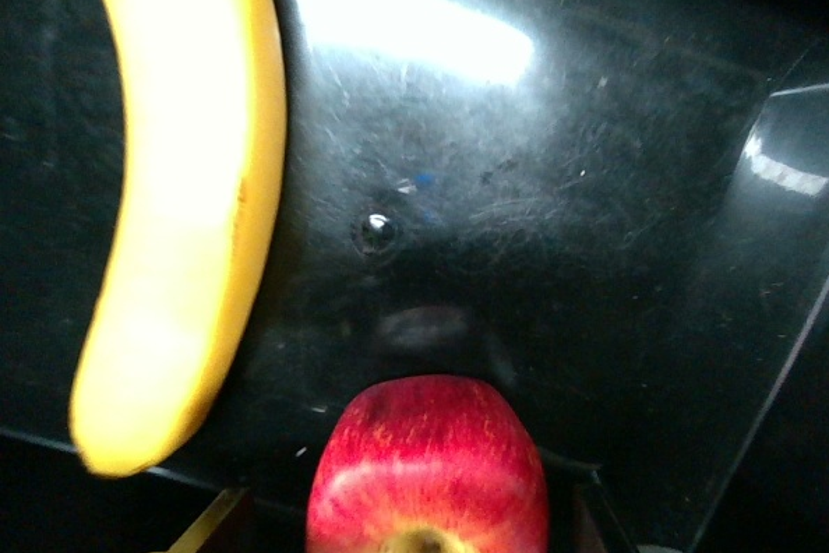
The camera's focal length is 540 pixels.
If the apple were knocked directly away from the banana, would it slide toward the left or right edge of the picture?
Right

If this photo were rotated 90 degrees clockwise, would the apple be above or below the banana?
Below

